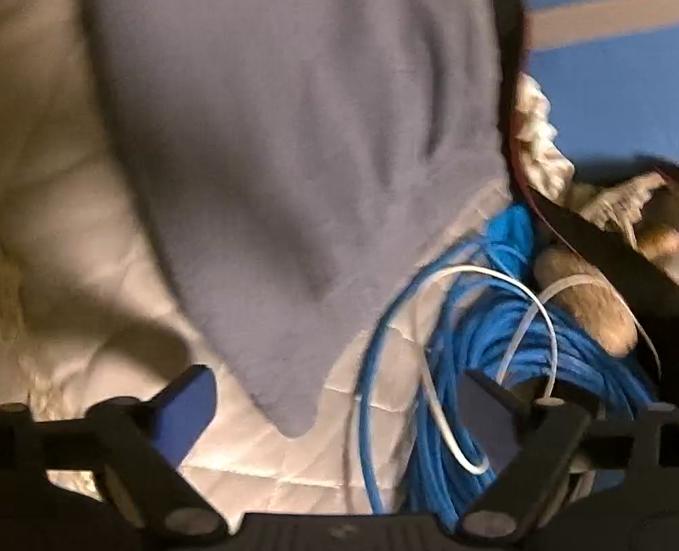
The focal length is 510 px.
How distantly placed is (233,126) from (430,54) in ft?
0.61

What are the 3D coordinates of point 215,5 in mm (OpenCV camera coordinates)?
(-45, -97, 160)

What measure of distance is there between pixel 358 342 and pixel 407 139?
113 mm

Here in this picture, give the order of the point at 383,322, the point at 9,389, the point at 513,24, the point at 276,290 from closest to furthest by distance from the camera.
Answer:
the point at 9,389 → the point at 276,290 → the point at 383,322 → the point at 513,24

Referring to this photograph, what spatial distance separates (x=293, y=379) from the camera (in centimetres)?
20.0

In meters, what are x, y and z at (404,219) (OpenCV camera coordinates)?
(0.034, -0.029, 0.264)

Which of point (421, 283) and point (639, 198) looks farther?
point (639, 198)

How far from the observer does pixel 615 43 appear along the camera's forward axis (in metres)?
0.45

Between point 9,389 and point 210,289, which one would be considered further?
point 210,289

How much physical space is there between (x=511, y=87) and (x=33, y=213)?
452 millimetres

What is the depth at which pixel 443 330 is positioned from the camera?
0.34 meters

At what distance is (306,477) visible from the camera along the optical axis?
212 mm

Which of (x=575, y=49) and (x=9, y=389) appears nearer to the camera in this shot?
(x=9, y=389)

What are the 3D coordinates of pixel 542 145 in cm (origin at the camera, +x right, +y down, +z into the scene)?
(20.8, -13.1, 47.8)

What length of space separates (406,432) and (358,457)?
56 millimetres

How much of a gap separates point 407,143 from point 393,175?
30 mm

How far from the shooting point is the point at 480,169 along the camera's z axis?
0.38 metres

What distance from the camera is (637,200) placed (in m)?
0.48

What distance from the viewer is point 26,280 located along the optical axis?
0.415ft

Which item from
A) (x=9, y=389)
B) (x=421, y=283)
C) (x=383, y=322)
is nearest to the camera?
(x=9, y=389)

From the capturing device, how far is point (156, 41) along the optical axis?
0.474 ft

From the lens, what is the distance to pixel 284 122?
188 mm

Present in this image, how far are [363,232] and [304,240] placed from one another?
0.131 ft
